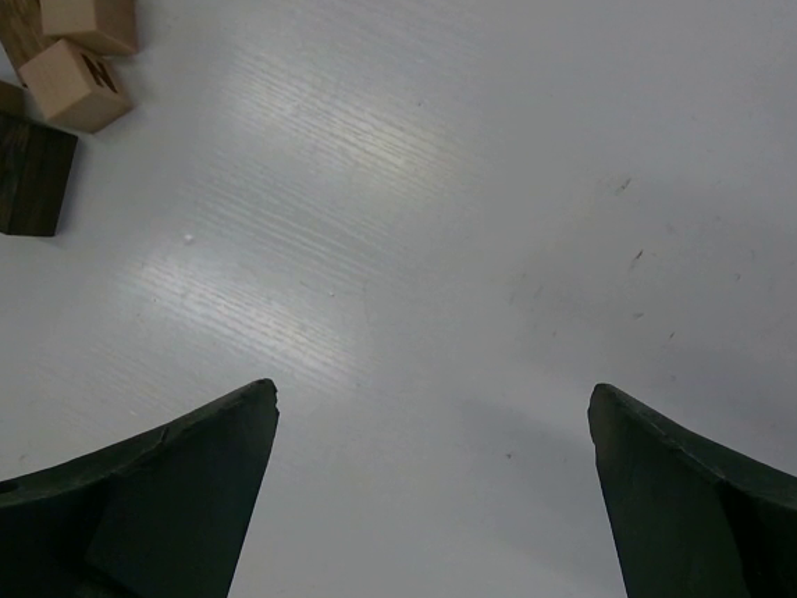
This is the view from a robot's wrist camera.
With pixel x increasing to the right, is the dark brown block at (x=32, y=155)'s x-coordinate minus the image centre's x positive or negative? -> negative
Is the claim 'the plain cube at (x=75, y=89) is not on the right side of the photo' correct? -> yes
